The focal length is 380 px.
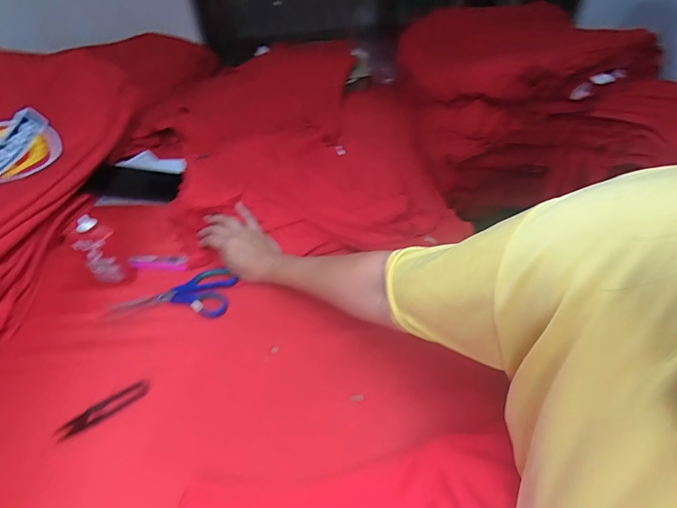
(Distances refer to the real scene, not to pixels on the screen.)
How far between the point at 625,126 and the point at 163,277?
83.9cm

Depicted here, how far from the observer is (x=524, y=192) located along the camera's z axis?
89.7cm

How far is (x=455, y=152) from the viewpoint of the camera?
2.679 feet

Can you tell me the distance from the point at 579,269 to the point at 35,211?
0.635 m

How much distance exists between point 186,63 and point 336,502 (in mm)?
1079

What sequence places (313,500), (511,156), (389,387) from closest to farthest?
(313,500)
(389,387)
(511,156)

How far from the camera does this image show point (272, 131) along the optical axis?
847mm

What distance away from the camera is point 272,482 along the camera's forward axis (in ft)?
1.256

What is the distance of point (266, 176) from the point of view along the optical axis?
0.679 meters

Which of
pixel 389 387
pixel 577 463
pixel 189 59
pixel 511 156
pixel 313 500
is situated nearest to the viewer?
pixel 577 463

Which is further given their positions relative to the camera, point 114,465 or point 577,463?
point 114,465

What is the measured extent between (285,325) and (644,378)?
1.369 feet

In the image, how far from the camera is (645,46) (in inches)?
30.46

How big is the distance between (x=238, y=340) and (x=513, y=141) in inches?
26.80

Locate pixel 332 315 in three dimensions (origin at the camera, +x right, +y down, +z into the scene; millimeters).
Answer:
(-9, 88, 538)

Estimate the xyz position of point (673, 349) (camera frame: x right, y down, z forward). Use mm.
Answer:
(148, 42, 167)

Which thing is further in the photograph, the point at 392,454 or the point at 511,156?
the point at 511,156

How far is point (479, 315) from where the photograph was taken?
279 millimetres

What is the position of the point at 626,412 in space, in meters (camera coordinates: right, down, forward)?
(0.144, 0.079, 0.189)

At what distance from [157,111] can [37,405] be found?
0.621m

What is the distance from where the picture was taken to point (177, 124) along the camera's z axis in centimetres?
83.0

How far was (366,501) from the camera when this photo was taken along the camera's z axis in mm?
378
